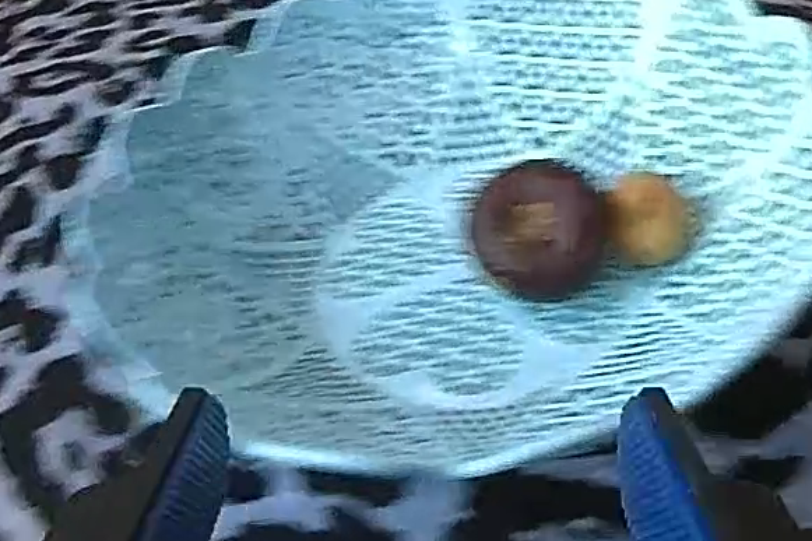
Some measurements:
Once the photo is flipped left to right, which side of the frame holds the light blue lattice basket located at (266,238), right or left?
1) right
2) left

1)

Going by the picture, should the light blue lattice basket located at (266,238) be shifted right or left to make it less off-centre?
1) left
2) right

2)

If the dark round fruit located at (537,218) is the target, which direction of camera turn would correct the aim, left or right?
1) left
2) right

2)

